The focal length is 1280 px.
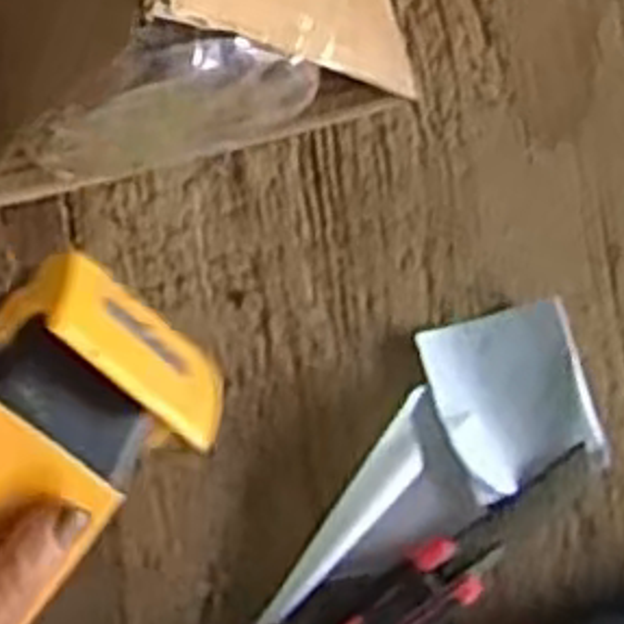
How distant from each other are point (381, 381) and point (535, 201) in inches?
4.26

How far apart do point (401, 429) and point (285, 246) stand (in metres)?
0.096

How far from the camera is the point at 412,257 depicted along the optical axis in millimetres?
574

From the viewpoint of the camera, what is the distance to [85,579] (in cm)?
54.4

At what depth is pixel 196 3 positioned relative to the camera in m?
0.405

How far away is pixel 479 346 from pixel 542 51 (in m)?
0.142

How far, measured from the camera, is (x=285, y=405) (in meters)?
0.563

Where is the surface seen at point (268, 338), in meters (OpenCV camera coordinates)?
(-0.019, 0.011, 0.564)

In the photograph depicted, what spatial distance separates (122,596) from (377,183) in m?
0.212

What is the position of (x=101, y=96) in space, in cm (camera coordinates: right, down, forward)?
(-7.7, -7.9, 45.8)

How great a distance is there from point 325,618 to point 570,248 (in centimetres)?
19.4

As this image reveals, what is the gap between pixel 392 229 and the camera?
57.6 cm

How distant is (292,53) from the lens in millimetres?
472

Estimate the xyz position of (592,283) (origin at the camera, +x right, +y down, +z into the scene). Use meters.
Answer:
(0.124, -0.013, 0.576)

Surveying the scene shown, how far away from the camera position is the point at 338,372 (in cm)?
56.4

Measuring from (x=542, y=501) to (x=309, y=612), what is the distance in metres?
0.109

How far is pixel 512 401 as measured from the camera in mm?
563

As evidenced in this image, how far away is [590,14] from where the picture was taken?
59.5cm
